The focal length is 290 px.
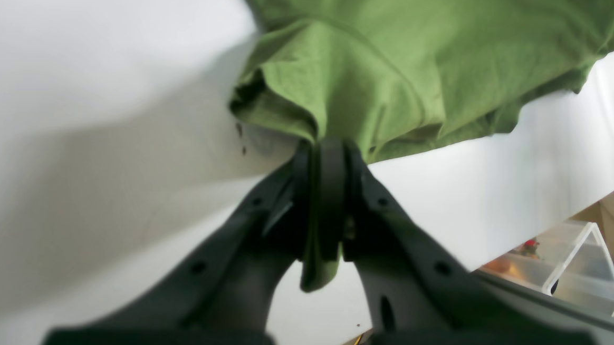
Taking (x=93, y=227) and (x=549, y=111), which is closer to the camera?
(x=93, y=227)

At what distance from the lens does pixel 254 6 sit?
21.5 centimetres

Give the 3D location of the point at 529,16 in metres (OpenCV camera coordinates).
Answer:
(0.225, -0.158, 0.274)

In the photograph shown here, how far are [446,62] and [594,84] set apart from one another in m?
0.232

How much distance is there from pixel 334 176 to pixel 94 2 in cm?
20.9

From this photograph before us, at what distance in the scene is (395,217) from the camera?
0.260ft

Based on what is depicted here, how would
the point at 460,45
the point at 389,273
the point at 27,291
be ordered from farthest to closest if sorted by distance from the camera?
1. the point at 460,45
2. the point at 27,291
3. the point at 389,273

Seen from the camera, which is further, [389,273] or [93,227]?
[93,227]

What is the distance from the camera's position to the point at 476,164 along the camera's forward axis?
271mm

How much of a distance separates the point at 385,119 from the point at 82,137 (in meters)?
0.199

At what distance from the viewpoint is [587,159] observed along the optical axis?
0.314 m

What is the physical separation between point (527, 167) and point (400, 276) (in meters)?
0.306

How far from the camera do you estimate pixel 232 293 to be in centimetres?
6.6

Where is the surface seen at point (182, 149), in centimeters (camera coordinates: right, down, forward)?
(-8.6, -1.6, 20.6)

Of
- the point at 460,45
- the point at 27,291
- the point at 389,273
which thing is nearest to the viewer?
the point at 389,273

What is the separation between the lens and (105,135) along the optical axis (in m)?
0.194

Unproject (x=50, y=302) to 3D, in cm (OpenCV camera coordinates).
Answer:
(-16.0, 8.2, 18.6)

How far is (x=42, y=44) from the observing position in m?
0.186

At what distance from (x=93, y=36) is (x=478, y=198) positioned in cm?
33.7

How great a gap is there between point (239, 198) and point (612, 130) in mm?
447

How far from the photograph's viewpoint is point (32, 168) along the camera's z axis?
0.184 meters

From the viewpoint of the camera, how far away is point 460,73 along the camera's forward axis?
0.239 metres

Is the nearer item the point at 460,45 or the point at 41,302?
the point at 41,302
